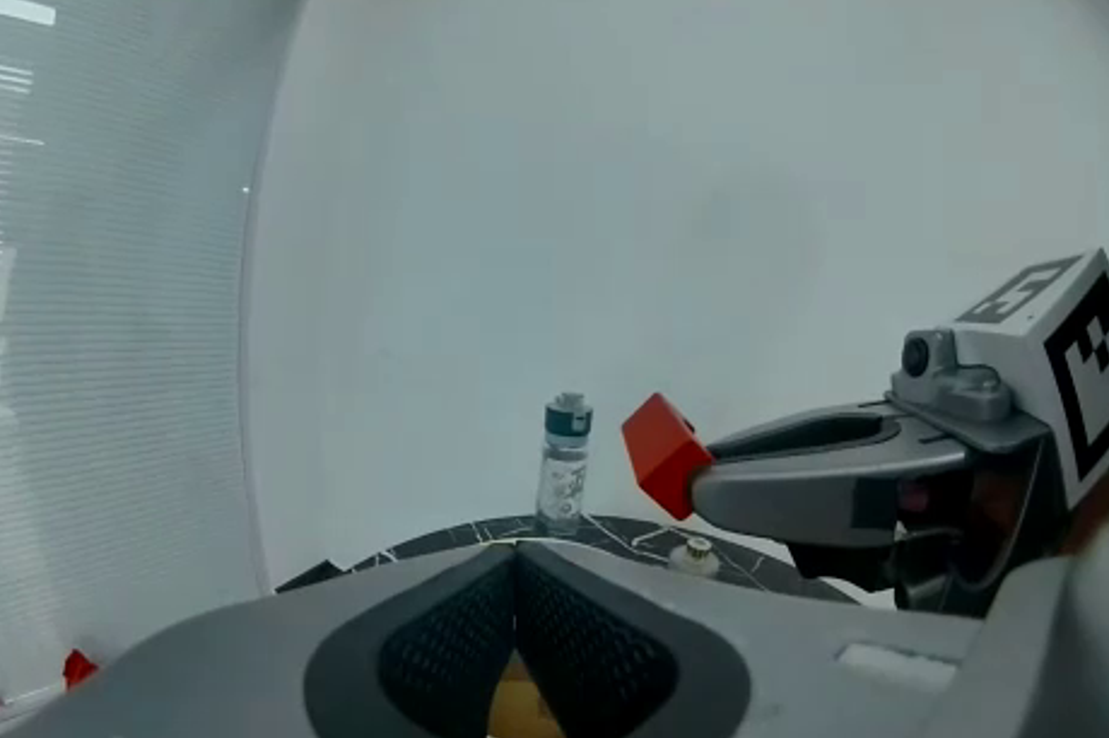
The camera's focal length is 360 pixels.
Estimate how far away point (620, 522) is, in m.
0.65
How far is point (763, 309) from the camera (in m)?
0.63
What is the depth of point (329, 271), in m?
1.12
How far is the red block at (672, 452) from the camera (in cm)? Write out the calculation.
Real size ≈ 3.0 cm
Opposite edges: (638, 487), (693, 432)
Apparent size = sqrt((693 - 638)^2 + (487 - 432)^2) = 78 px
Depth = focal length * real size / apparent size = 360 * 3.0 / 78 = 13.8 cm
